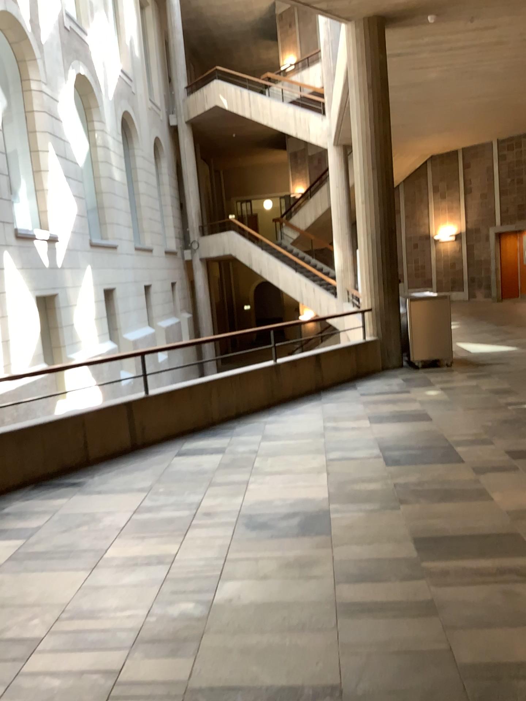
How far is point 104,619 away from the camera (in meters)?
2.80

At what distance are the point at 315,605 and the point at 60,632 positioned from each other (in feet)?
3.91

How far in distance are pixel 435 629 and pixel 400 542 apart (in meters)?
0.79

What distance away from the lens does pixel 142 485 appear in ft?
15.2

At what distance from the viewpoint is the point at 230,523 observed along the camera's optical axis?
3.74 meters

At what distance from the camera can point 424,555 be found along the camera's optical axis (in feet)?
10.3

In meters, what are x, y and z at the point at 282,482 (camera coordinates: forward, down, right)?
(4.39, 1.04, 0.15)

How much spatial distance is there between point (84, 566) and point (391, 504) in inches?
75.8

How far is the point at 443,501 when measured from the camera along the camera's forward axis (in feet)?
12.5

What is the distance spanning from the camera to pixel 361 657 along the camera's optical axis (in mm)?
2381

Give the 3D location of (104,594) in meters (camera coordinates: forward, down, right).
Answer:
(3.03, 1.30, -0.81)

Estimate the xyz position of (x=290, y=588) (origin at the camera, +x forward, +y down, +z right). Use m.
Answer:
(2.92, 1.22, 0.14)

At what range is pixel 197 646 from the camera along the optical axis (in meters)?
2.54

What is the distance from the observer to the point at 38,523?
159 inches

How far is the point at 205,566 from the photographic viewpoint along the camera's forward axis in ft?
10.5
